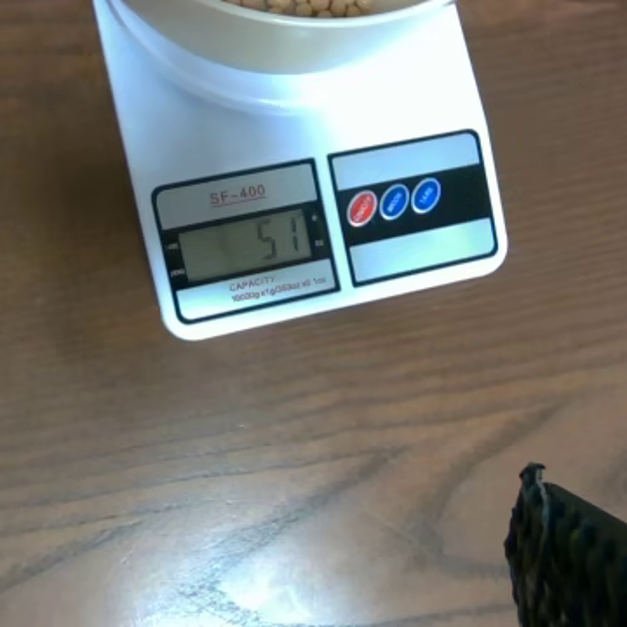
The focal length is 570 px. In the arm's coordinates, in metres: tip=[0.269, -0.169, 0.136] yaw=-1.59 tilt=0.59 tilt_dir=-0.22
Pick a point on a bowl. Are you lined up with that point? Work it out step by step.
Bowl: at (253, 40)
Going straight down, the gripper lands at: (199, 434)
Error right in the image ≈ 0.009 m
Error up in the image ≈ 0.120 m
Image right, in the arm's axes = (cos(yaw), sin(yaw)) = (cos(-1.59), sin(-1.59)) = (-0.019, -1.000)
Image up, in the arm's axes = (-sin(yaw), cos(yaw)) = (1.000, -0.019)
Move = error right × image right + error up × image up = 0.009 × (-0.019, -1.000) + 0.120 × (1.000, -0.019) = (0.120, -0.011) m
Target = tip + move = (0.269, -0.169) + (0.120, -0.011) = (0.389, -0.180) m
Length of the move = √(0.120² + (-0.011)²) = 0.121 m
Lined up (within 0.02 m)? 0.121 ≥ 0.02, so no
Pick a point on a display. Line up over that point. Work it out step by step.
Display: at (256, 242)
Going straight down, the gripper lands at: (199, 434)
Error right in the image ≈ 0.021 m
Error up in the image ≈ 0.076 m
Image right, in the arm's axes = (cos(yaw), sin(yaw)) = (cos(-1.59), sin(-1.59)) = (-0.019, -1.000)
Image up, in the arm's axes = (-sin(yaw), cos(yaw)) = (1.000, -0.019)
Move = error right × image right + error up × image up = 0.021 × (-0.019, -1.000) + 0.076 × (1.000, -0.019) = (0.076, -0.022) m
Target = tip + move = (0.269, -0.169) + (0.076, -0.022) = (0.345, -0.191) m
Length of the move = √(0.076² + (-0.022)²) = 0.079 m
Already lined up (within 0.02 m)? 0.079 ≥ 0.02, so no
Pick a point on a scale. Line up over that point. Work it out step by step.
Scale: at (316, 185)
Going straight down, the gripper lands at: (199, 434)
Error right in the image ≈ 0.044 m
Error up in the image ≈ 0.101 m
Image right, in the arm's axes = (cos(yaw), sin(yaw)) = (cos(-1.59), sin(-1.59)) = (-0.019, -1.000)
Image up, in the arm's axes = (-sin(yaw), cos(yaw)) = (1.000, -0.019)
Move = error right × image right + error up × image up = 0.044 × (-0.019, -1.000) + 0.101 × (1.000, -0.019) = (0.100, -0.046) m
Target = tip + move = (0.269, -0.169) + (0.100, -0.046) = (0.369, -0.215) m
Length of the move = √(0.100² + (-0.046)²) = 0.110 m
Already lined up (within 0.02 m)? 0.110 ≥ 0.02, so no
